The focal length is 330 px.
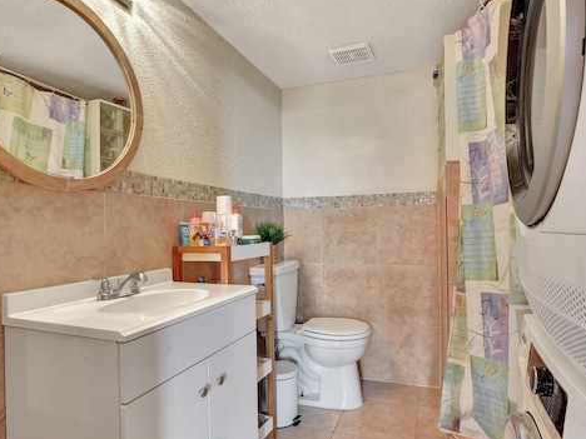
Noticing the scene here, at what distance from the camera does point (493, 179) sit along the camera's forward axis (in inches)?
50.0

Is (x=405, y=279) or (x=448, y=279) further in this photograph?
(x=405, y=279)

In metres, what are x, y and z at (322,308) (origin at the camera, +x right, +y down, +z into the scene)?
(0.23, 0.68, 2.50)

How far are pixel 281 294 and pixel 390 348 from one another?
93cm

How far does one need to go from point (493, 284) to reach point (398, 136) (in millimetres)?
1372

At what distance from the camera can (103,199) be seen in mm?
1217

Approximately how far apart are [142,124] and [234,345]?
946mm

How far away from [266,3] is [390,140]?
48.2 inches

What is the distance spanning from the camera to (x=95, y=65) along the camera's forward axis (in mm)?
1219

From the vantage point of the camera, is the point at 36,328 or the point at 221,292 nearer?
the point at 36,328

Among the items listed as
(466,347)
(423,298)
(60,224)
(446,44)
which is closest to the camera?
(60,224)

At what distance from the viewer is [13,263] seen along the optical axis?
96 centimetres

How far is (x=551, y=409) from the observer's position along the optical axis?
0.52 metres

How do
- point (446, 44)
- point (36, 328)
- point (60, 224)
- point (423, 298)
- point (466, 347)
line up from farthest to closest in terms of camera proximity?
point (423, 298) → point (446, 44) → point (466, 347) → point (60, 224) → point (36, 328)

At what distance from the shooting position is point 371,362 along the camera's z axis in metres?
2.37

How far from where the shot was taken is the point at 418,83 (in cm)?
231

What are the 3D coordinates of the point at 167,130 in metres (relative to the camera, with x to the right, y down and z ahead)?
(-0.57, -0.40, 1.51)

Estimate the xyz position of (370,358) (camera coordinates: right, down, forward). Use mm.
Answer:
(568, 1019, 2375)

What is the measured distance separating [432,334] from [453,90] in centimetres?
156

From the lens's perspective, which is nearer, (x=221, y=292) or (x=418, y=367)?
(x=221, y=292)

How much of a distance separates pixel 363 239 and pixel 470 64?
51.1 inches

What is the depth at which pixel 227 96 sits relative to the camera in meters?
1.98

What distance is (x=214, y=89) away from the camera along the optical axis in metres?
1.86
